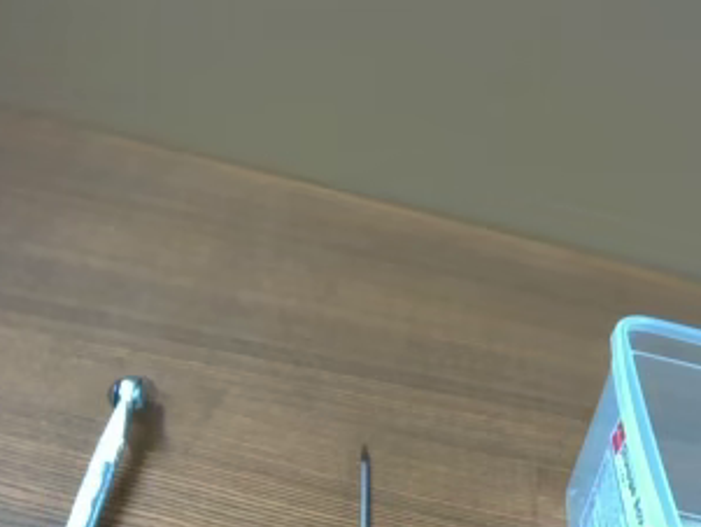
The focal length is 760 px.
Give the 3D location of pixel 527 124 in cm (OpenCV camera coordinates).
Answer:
(13.6, -10.5, 57.4)

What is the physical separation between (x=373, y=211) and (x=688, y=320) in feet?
0.83

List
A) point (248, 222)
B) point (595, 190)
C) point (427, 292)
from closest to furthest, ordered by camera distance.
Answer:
1. point (427, 292)
2. point (248, 222)
3. point (595, 190)

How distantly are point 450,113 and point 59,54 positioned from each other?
302mm

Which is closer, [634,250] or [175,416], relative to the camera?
[175,416]

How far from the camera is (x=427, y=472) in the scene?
1.158ft

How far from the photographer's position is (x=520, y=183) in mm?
596

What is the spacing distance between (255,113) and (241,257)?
15.5 cm

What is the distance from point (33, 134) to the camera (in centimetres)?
59.6

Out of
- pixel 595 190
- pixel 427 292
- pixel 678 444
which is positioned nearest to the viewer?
pixel 678 444

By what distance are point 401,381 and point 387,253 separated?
146 millimetres

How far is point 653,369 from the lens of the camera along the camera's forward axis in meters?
0.32

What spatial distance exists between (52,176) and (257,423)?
10.86 inches

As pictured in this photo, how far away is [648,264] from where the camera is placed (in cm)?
61.0

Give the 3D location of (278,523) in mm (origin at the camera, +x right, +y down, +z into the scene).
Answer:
(-29, 108, 311)

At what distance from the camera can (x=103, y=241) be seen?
481 mm

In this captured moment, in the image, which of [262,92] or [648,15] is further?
[262,92]

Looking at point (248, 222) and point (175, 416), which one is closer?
point (175, 416)

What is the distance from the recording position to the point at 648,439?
244mm

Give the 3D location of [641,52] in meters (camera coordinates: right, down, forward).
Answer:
(0.210, -0.152, 0.538)

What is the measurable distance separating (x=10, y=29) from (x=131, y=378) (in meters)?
0.37

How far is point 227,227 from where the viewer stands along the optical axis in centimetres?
52.8

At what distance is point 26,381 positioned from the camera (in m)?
0.36
